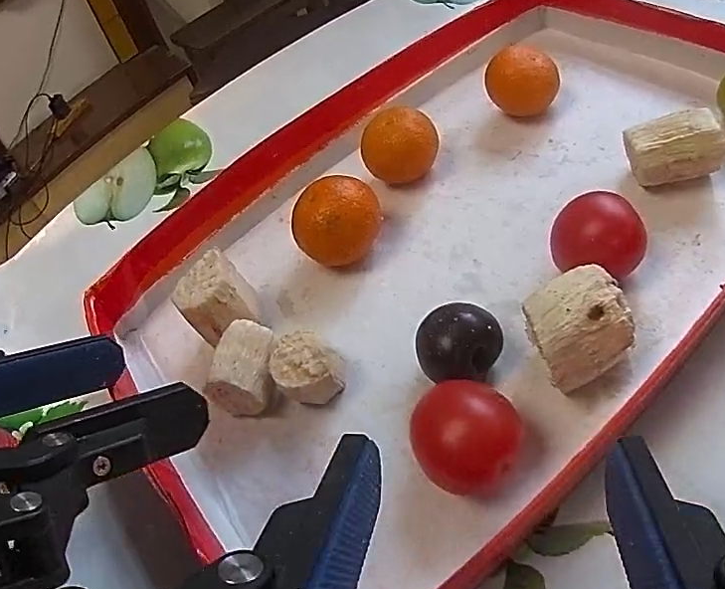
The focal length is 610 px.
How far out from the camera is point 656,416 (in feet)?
0.547

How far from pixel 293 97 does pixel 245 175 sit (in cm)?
9.3

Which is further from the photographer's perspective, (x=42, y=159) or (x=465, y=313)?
(x=42, y=159)

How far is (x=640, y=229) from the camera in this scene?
18.3 centimetres

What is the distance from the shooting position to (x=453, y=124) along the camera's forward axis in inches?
11.45

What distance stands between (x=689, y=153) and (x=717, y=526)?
0.165 meters

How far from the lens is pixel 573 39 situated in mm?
312

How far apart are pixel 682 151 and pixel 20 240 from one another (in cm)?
172.3

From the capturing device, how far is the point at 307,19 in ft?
4.717

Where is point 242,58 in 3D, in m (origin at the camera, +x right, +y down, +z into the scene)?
(-0.320, -0.581, 1.438)

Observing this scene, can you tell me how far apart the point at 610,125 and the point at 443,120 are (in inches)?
3.31

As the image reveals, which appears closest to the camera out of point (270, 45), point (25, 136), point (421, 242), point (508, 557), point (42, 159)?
point (508, 557)

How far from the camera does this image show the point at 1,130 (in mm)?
1785

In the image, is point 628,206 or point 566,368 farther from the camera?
point 628,206

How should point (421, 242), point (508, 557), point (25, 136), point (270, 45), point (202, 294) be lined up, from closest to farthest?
point (508, 557)
point (202, 294)
point (421, 242)
point (270, 45)
point (25, 136)

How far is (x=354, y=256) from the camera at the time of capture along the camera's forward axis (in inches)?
9.45

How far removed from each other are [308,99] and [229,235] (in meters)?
0.110

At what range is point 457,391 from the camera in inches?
6.44

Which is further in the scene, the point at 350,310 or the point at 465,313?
the point at 350,310

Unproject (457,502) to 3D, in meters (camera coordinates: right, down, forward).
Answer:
(0.027, 0.062, 0.172)

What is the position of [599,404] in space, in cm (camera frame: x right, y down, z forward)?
(7.1, 3.4, 17.5)

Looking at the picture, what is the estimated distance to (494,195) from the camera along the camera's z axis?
248 millimetres

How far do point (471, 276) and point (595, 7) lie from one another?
0.607ft
